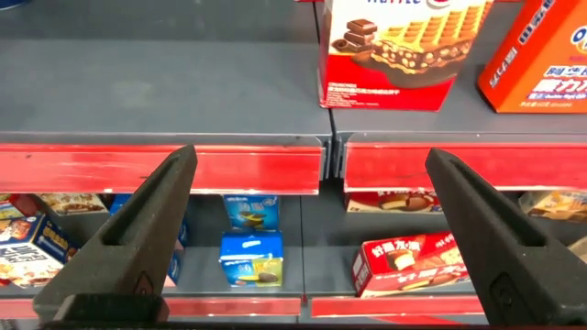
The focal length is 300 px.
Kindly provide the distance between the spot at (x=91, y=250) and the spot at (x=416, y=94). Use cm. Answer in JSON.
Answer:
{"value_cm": 23.8}
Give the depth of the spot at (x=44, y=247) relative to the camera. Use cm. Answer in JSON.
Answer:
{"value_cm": 48.9}
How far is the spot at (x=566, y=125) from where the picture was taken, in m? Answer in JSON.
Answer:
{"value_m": 0.243}
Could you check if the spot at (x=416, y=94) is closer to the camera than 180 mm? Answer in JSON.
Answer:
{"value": false}
